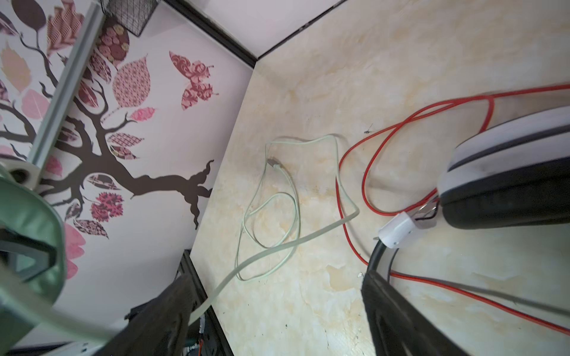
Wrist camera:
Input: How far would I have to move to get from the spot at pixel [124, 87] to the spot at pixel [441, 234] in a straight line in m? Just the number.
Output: 0.79
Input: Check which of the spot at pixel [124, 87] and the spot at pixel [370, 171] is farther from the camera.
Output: spot at pixel [124, 87]
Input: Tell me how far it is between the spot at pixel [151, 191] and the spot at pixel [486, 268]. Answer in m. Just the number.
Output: 0.78
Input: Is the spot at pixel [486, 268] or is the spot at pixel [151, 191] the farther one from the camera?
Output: spot at pixel [151, 191]
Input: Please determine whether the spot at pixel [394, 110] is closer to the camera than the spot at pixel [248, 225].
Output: yes
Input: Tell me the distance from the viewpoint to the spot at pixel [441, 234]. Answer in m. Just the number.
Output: 0.19
